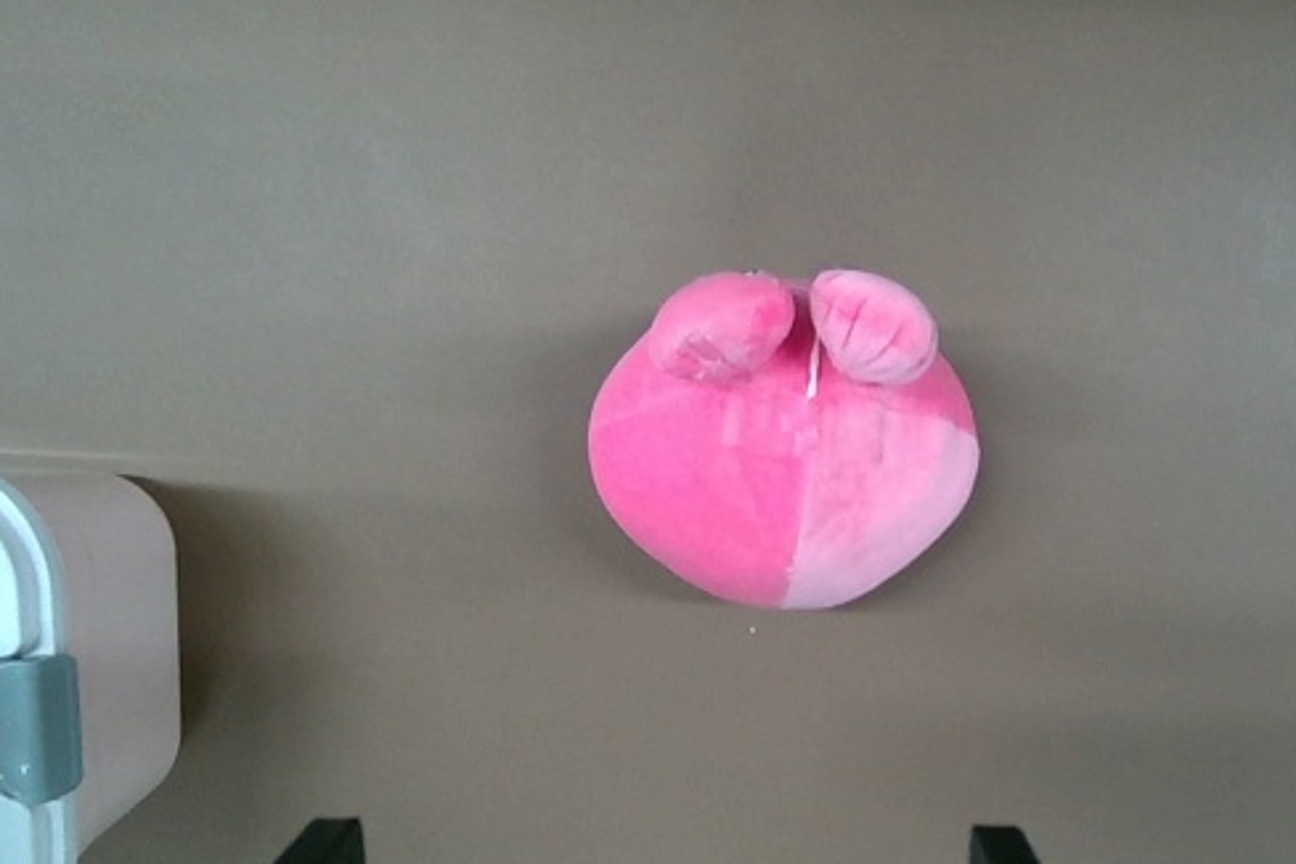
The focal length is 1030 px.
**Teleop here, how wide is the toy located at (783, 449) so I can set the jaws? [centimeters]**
Probably around 18.7 cm.

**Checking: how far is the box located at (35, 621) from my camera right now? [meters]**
The box located at (35, 621) sits about 0.453 m away.

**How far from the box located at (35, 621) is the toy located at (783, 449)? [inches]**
It comes to 13.4 in.

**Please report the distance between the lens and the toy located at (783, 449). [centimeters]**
About 44.2 cm from the camera.

